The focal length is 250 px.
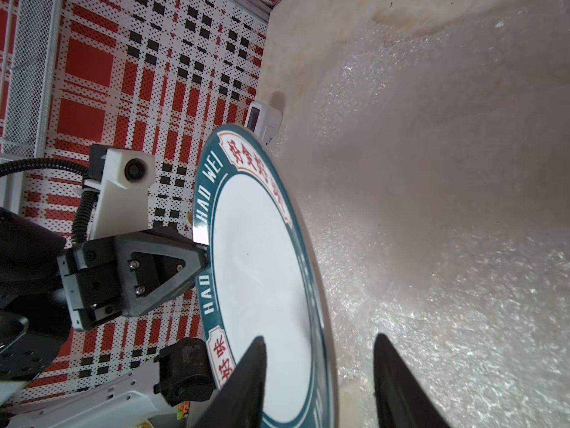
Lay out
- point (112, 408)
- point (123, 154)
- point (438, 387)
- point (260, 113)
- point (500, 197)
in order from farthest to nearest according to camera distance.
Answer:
point (260, 113) > point (112, 408) > point (123, 154) > point (438, 387) > point (500, 197)

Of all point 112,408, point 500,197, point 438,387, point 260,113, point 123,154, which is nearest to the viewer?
point 500,197

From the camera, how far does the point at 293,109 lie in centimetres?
48.8

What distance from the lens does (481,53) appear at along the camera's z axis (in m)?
0.200

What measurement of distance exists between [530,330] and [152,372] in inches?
19.76

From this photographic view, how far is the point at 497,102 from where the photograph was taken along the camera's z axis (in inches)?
7.30

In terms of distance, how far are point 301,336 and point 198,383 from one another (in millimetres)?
416

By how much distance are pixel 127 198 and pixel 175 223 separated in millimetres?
495

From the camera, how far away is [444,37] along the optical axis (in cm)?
23.4

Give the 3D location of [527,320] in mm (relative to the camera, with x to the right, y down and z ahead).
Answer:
(167, 68, 153)

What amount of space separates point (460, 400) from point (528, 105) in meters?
0.219

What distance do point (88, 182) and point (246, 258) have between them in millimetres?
182

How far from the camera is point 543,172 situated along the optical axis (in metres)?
0.155

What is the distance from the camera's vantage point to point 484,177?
186 millimetres

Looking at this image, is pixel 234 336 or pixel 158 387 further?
pixel 158 387

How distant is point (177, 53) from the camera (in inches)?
25.53

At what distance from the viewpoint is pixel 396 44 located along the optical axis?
28.7cm

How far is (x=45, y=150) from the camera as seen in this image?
567 mm

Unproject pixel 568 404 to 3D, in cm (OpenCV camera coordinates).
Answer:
(17.3, 10.9, 13.3)

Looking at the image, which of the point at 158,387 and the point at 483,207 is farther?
the point at 158,387

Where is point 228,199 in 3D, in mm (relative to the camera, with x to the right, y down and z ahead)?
(-36, -9, 170)

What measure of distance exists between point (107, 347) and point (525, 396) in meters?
0.847

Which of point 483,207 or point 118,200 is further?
point 118,200
